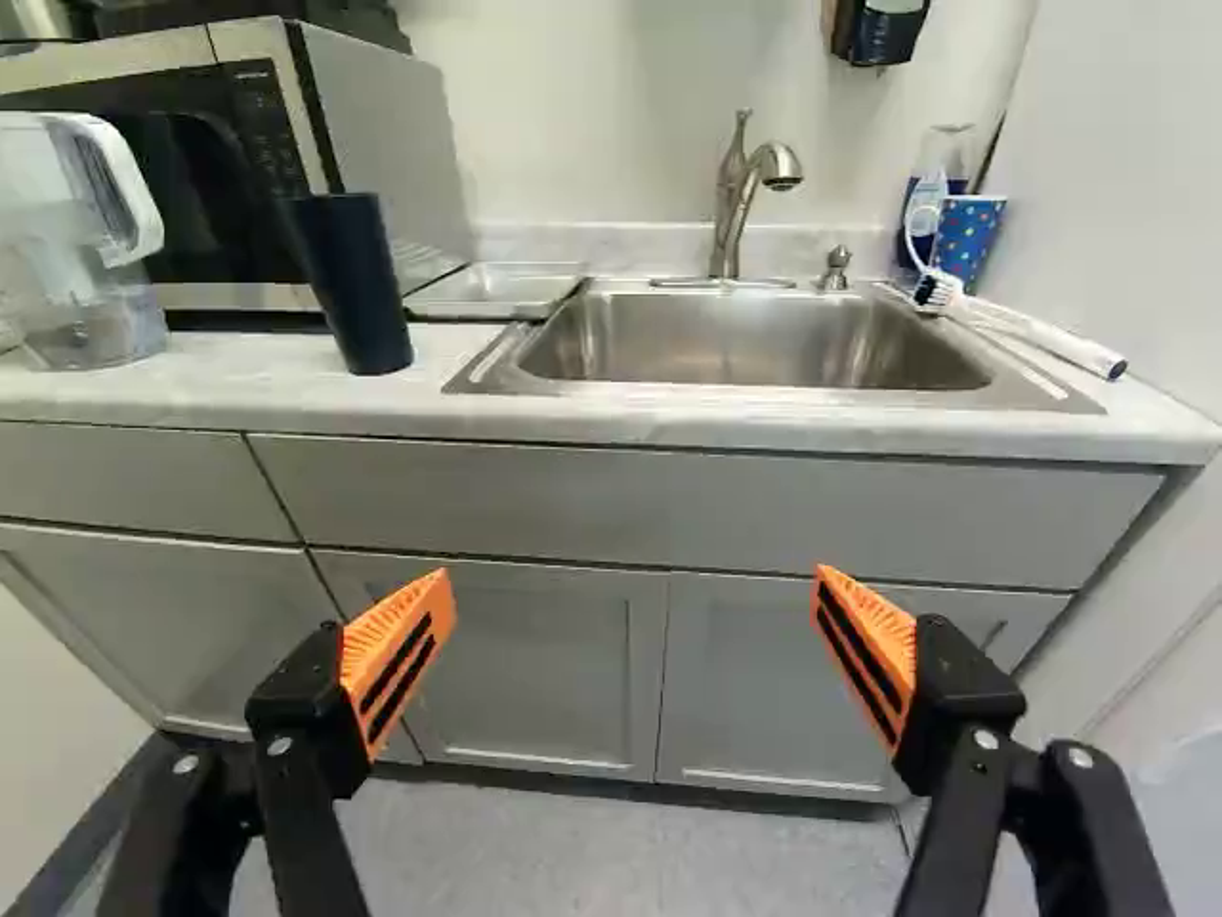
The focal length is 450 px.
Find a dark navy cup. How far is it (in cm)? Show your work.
Position in the image: (354, 285)
Edges: (314, 292), (393, 272)
Size in the image = sqrt((393 - 314)**2 + (292 - 272)**2) = 81 px
Physical size ~ 7.6 cm
Depth = focal length * physical size / size in the image = 450 * 7.6 / 81 = 42.2 cm
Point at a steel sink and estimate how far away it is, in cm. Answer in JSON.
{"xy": [755, 344], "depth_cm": 82.1}
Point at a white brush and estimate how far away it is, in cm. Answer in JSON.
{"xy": [1041, 339], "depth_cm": 53.4}
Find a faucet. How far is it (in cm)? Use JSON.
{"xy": [736, 201], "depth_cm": 70.9}
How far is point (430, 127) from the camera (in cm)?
69.3
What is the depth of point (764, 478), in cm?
44.2
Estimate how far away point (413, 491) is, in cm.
48.7
